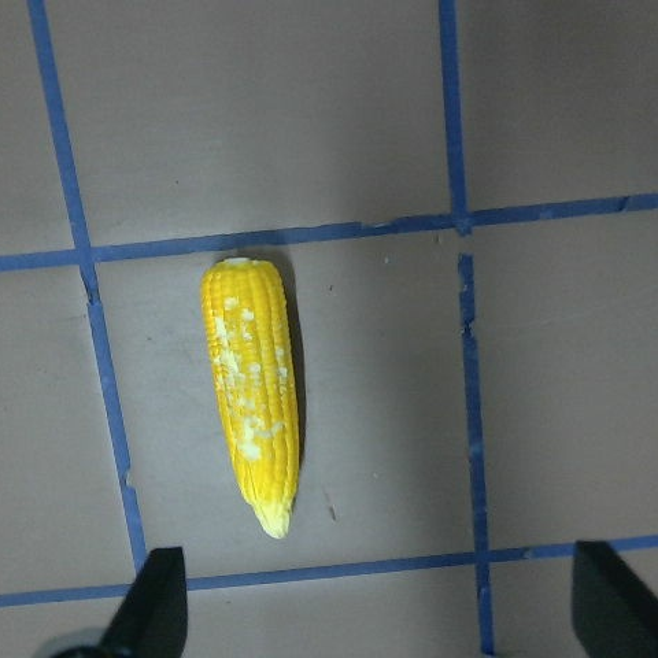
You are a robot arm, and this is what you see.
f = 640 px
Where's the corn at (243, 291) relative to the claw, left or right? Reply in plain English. In this image, the corn at (243, 291) sits on the gripper's left.
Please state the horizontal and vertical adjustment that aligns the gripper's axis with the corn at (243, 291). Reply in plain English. In the gripper frame, pointing the fingers straight at the corn at (243, 291) calls for a shift of 0.060 m left and 0.057 m up.
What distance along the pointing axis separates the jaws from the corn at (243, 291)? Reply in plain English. In the pointing direction, the distance still to close between the jaws and the corn at (243, 291) is 0.204 m.
